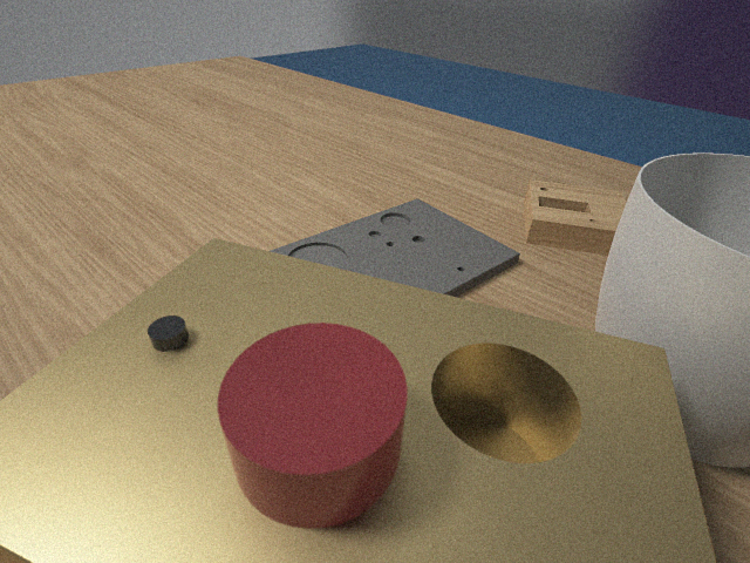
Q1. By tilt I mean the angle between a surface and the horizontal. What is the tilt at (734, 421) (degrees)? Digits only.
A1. 78

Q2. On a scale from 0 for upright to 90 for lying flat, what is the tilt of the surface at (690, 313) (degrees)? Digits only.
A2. 2

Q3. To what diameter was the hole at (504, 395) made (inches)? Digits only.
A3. 2.0

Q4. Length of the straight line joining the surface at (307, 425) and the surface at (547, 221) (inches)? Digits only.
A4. 12.4

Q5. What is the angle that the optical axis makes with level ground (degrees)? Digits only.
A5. 37

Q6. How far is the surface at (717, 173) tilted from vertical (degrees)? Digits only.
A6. 1

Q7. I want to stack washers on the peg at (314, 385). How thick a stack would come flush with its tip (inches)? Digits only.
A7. 1.1

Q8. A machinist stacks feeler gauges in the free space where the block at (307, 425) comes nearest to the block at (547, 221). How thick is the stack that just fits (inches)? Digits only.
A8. 7.7

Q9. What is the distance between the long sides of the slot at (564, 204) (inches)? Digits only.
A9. 0.8

